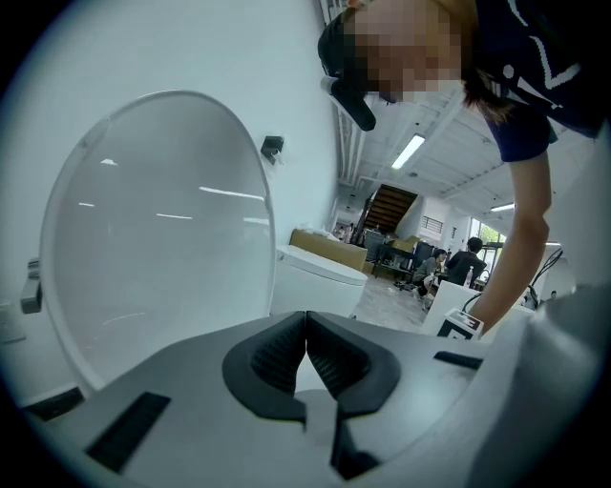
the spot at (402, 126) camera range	1.9 meters
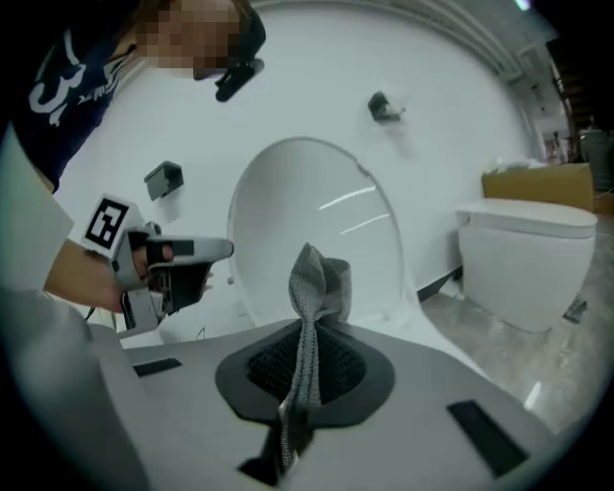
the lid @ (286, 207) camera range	0.3 meters
